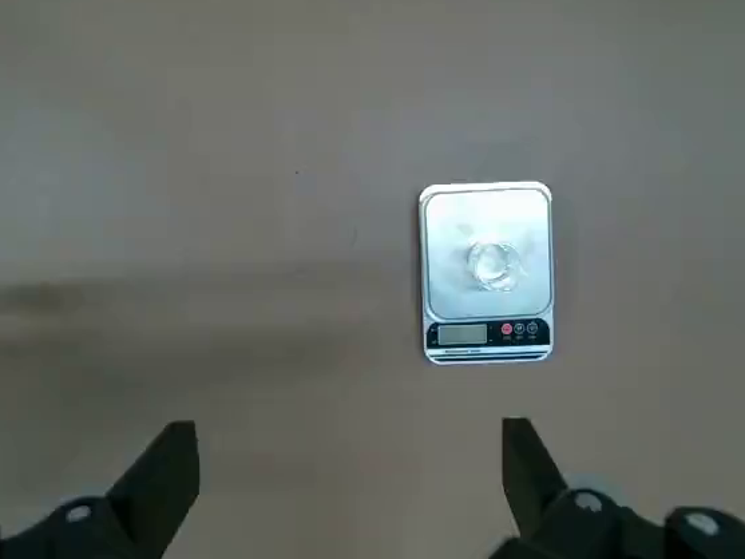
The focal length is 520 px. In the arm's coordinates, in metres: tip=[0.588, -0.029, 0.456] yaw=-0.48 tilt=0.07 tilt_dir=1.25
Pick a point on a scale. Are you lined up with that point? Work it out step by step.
Scale: at (451, 297)
Going straight down, the gripper lands at: (381, 269)
Gap right in the image ≈ 0.077 m
Gap up in the image ≈ -0.030 m
Image right, in the arm's axes = (cos(yaw), sin(yaw)) = (cos(-0.48), sin(-0.48)) = (0.887, -0.462)
Image up, in the arm's axes = (-sin(yaw), cos(yaw)) = (0.462, 0.887)
Move = gap right * image right + gap up * image up = 0.077 * (0.887, -0.462) + (-0.030) * (0.462, 0.887) = (0.054, -0.062) m
Target = tip + move = (0.588, -0.029) + (0.054, -0.062) = (0.642, -0.091) m
Distance to move = sqrt(0.054^2 + (-0.062)^2) = 0.082 m
Lined up (within 0.02 m)? 0.082 >= 0.02, so no
